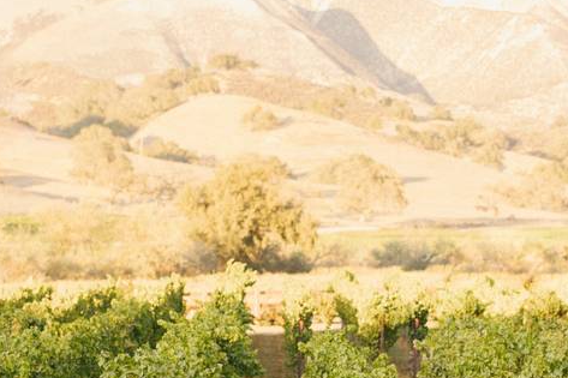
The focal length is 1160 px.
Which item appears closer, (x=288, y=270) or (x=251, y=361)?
(x=251, y=361)

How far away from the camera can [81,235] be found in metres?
67.1

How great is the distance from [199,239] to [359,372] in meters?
51.1

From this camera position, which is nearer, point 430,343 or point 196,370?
point 196,370

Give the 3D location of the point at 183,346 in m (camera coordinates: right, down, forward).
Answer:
(-1.25, 1.95, 14.28)

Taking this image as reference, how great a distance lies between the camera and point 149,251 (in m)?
61.3

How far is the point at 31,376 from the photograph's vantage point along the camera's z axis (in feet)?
47.4

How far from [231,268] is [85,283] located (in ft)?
21.4

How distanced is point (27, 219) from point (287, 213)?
2139 centimetres

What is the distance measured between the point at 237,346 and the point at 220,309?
529cm

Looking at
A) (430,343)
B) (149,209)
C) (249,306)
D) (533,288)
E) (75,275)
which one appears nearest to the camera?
(430,343)

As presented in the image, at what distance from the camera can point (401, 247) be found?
75.4 metres

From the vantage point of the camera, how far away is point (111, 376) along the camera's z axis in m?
10.6

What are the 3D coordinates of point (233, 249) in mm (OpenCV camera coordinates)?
(-2704, 3222, 62165)

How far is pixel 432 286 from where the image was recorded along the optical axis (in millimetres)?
39410

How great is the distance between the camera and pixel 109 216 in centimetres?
7108

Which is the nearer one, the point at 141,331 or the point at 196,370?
the point at 196,370

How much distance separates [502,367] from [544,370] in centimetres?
142

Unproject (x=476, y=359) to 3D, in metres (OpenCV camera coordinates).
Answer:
(2.44, 2.17, 14.66)

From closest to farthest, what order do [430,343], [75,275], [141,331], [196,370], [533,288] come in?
[196,370], [430,343], [141,331], [533,288], [75,275]

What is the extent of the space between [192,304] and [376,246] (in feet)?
108

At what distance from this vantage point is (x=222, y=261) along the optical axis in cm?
6253

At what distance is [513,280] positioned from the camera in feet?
167
